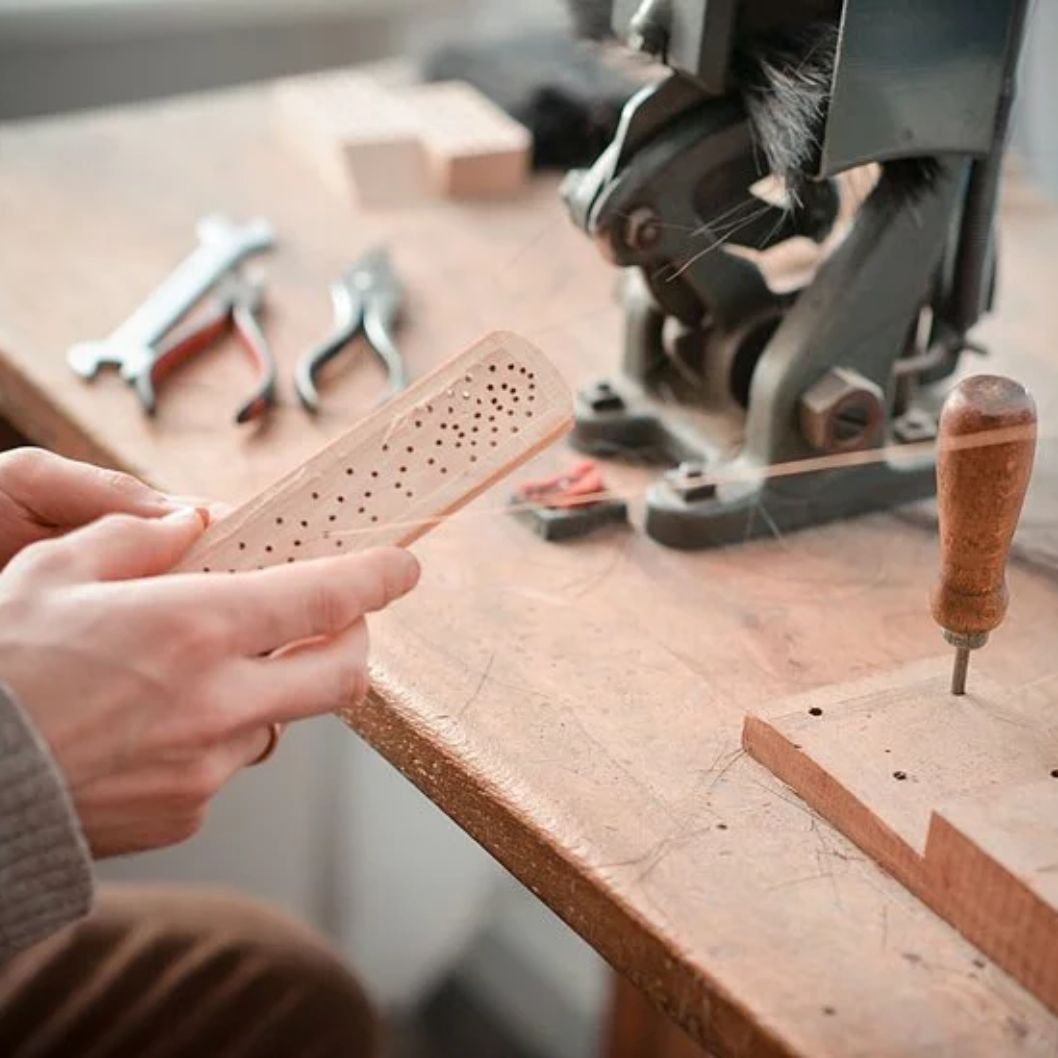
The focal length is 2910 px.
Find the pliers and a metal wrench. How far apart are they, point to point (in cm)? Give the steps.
Pliers: at (354, 316), depth ≈ 154.4 cm
Metal wrench: at (174, 299), depth ≈ 155.4 cm
Gap across the image ≈ 9.8 cm
Depth gap = 155.4 − 154.4 = 1.0 cm
Distance = √(gap across the image² + depth gap²) = √(9.8² + 1.0²) = 9.9 cm
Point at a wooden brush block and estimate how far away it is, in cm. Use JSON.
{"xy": [403, 462], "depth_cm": 122.3}
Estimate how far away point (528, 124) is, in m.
1.79
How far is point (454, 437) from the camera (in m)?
1.23
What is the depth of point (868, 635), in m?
1.32
